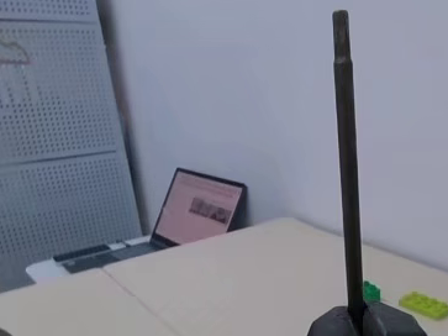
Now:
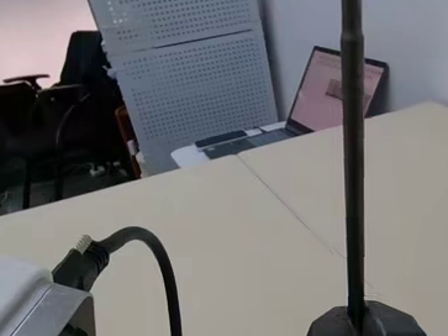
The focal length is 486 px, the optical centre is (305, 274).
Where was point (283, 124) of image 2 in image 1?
[147, 238]
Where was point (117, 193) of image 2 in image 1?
out of view
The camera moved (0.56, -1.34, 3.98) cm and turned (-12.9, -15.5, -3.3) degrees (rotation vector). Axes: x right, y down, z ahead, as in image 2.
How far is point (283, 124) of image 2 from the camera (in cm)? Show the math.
Match in image 1: (147, 238)
Lens distortion: small
With the camera's turn undone = (147, 238) rotated by (12.9, 15.5, 3.3) degrees = (286, 123)
Parallax in x = 286 - 283 = 3 px, too small to triangulate
Depth: about 132.4 cm
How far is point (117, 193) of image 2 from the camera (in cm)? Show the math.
Match in image 1: out of view, so can't triangulate
Depth: about 75.6 cm
